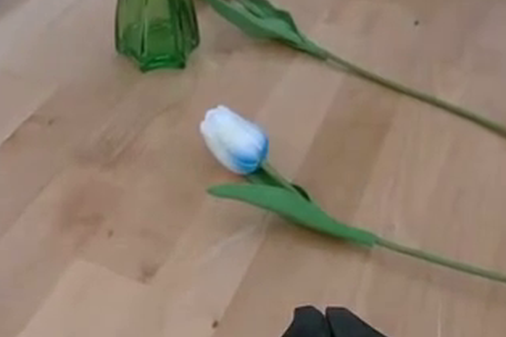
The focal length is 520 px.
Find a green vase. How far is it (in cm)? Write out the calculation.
Location: (157, 20)
Edges: (116, 12), (194, 12)
Size in pixels = 194 - 116 = 78 px
True size ≈ 5.8 cm
Distance from the camera = focal length × true size / size in pixels = 520 × 5.8 / 78 = 38.7 cm
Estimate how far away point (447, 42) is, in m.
0.465
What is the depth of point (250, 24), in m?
0.433
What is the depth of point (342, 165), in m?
0.370
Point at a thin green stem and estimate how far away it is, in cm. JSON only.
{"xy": [497, 276], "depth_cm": 32.8}
